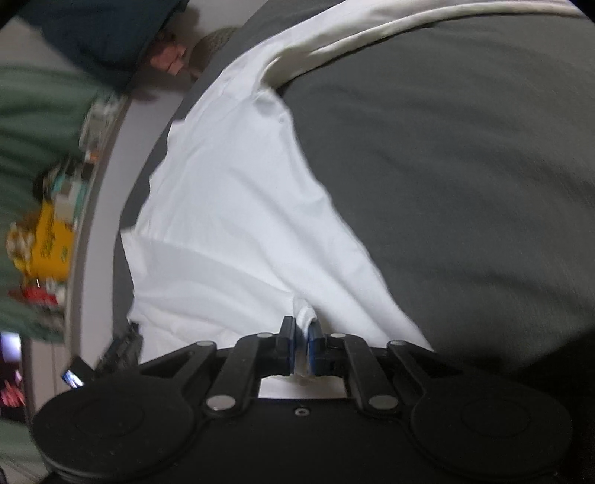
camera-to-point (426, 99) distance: 131mm
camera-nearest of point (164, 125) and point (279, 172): Point (279, 172)
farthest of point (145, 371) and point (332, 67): Point (332, 67)
